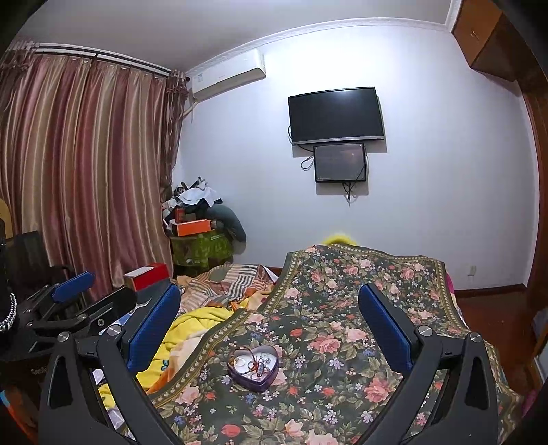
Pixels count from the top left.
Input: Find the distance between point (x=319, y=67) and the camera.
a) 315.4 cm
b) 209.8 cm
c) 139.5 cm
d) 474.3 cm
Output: c)
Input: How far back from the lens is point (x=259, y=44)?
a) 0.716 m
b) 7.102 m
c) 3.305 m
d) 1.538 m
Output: d)
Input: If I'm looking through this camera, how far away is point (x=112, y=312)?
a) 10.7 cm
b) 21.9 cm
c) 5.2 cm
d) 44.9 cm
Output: a)
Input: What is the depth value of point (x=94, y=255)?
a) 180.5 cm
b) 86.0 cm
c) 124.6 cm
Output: c)
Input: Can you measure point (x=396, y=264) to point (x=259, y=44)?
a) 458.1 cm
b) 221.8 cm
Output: b)
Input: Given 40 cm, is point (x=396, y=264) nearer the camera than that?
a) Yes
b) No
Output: b)
